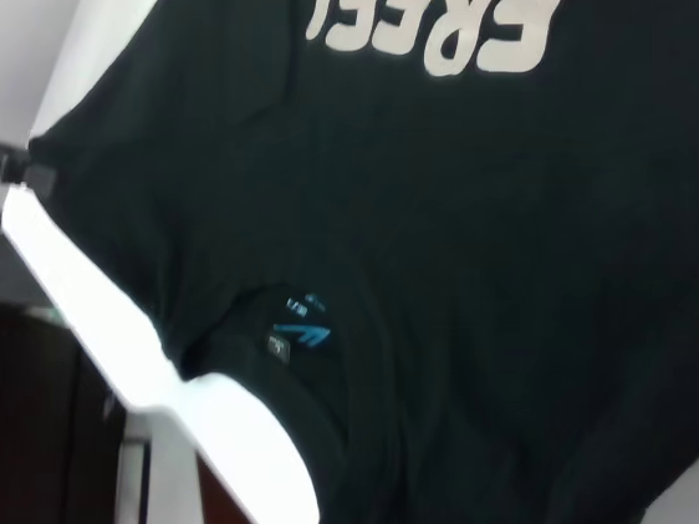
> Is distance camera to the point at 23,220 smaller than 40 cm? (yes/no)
no
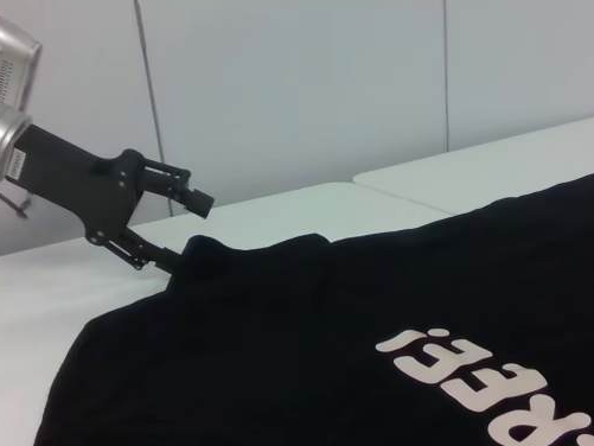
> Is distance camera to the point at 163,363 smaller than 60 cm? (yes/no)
yes
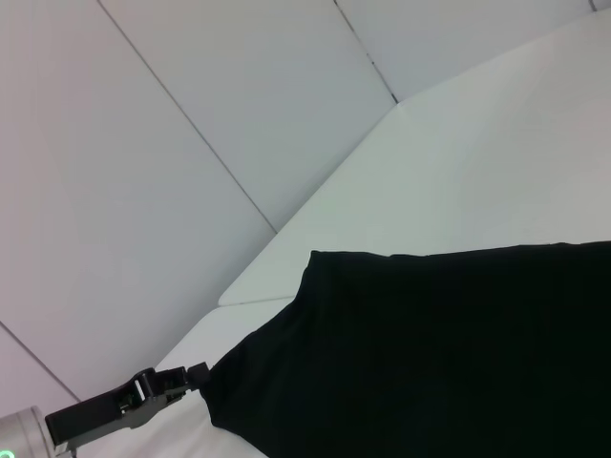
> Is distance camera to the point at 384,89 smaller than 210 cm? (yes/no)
yes
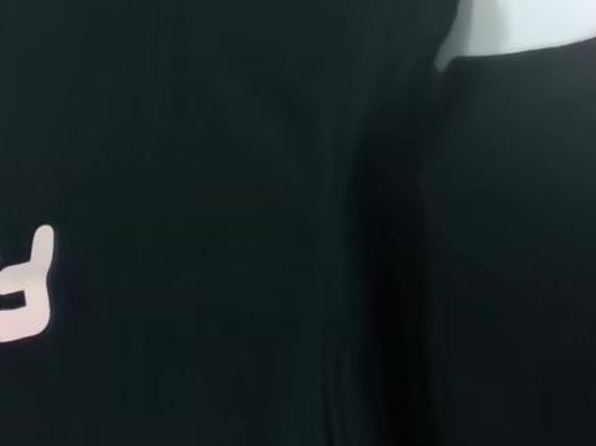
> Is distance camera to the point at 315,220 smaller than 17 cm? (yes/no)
no
